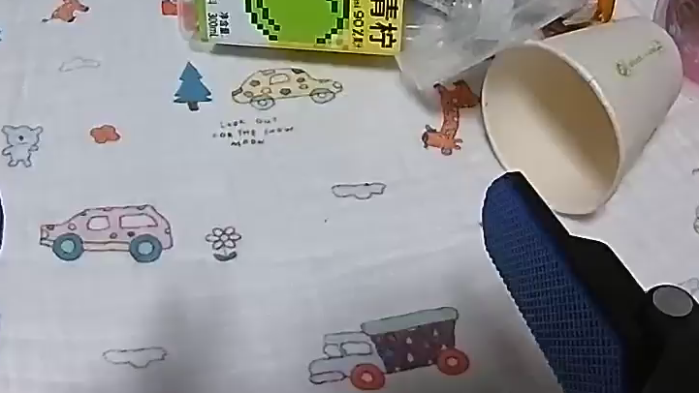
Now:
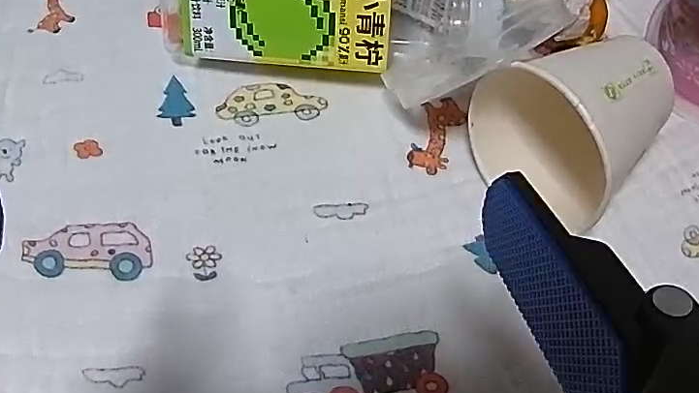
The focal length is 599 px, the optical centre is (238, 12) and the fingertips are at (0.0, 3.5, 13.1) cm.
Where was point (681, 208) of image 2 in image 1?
[692, 187]
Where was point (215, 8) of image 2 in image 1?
out of view
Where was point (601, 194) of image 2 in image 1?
[614, 171]
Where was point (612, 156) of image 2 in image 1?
[625, 132]
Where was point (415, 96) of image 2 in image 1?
[428, 78]
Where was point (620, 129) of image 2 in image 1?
[633, 105]
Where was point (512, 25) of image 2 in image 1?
[522, 6]
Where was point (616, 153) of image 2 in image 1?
[629, 129]
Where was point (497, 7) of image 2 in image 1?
out of view
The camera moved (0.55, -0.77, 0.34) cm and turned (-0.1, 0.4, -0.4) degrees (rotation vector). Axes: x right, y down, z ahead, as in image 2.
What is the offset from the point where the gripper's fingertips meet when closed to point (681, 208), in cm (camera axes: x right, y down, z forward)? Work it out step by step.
Same point in image 1: (692, 187)
Lens distortion: too large to triangulate
Depth: about 21.2 cm
Right of the camera: about 20.7 cm
Down from the camera: about 9.2 cm
From the fingertips = (right, down, depth) - fingertips = (20.7, 9.2, 21.2) - (0.0, 3.5, 13.1) = (20.7, 5.7, 8.1) cm
Between the fingers? no
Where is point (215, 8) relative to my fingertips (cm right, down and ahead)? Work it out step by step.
Same point in image 1: out of view, so can't triangulate
Depth: about 28.4 cm
Right of the camera = (x - centre x) * depth / focal length = (215 - 238) * 28.4 / 599 = -1.1 cm
Down from the camera = (y - centre y) * depth / focal length = (8 - 12) * 28.4 / 599 = -0.2 cm
From the fingertips = (right, down, depth) - fingertips = (-1.1, -0.2, 28.4) - (0.0, 3.5, 13.1) = (-1.1, -3.7, 15.3) cm
Between the fingers? no
